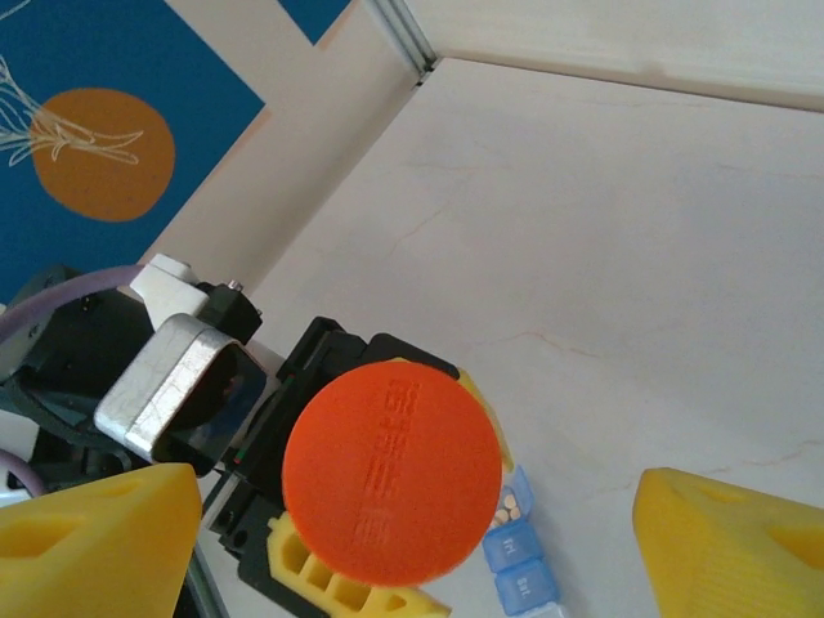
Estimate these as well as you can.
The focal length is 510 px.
Along the line the hand is pointing, how far ahead of the fingertips does the orange cap at pixel (393, 457) lie, in m? Just the number.
0.017
